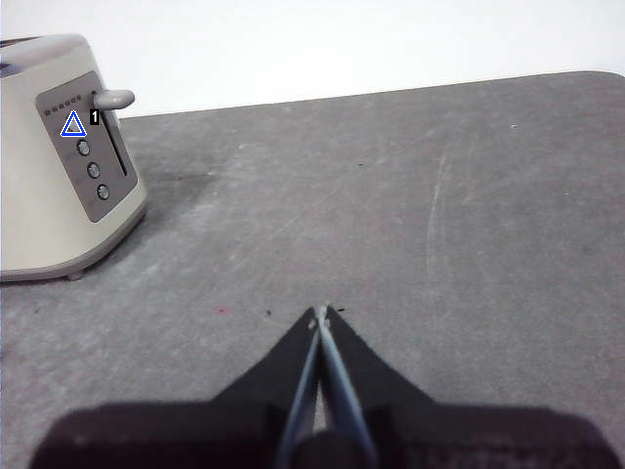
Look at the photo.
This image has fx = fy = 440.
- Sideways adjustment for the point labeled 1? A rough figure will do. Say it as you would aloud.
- Twenty centimetres left.
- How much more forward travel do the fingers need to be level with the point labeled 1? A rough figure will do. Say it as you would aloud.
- Twenty-six centimetres.
